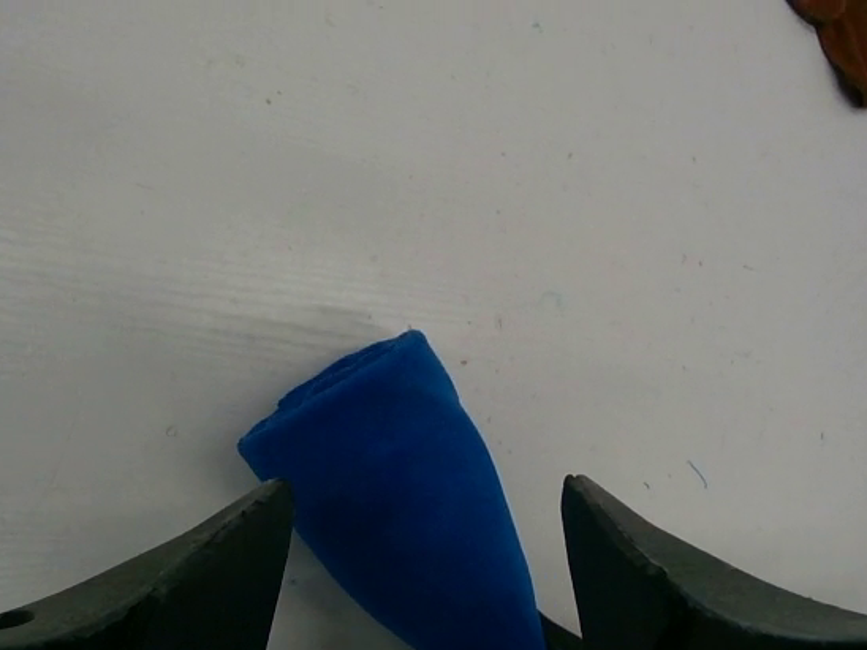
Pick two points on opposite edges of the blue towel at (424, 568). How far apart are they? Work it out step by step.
Physical size: about 6.3 cm
Edges: (367, 610), (506, 509)
Size in pixels = sqrt((506 - 367)^2 + (610 - 509)^2) = 172 px
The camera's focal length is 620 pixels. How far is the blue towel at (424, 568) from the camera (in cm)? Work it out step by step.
Distance = focal length * physical size / size in pixels = 620 * 6.3 / 172 = 22.7 cm
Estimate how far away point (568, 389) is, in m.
0.335
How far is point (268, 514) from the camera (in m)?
0.128
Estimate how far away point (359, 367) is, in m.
0.228
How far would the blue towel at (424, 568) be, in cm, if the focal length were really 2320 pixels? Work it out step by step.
Distance = focal length * physical size / size in pixels = 2320 * 6.3 / 172 = 85.0 cm
